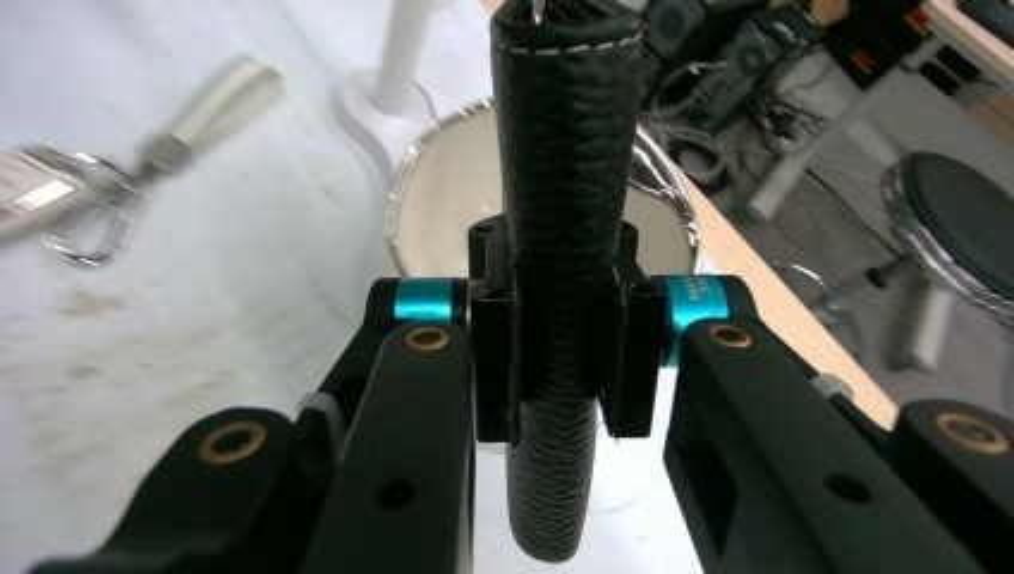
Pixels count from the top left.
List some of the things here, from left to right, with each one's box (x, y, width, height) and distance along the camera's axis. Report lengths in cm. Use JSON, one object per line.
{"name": "keychain", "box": [0, 57, 280, 208], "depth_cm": 23.8}
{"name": "white stand", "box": [335, 0, 100, 182], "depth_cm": 31.0}
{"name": "black electronic device", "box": [684, 2, 139, 132], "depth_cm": 140.1}
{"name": "black round stool", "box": [813, 153, 201, 218], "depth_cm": 78.0}

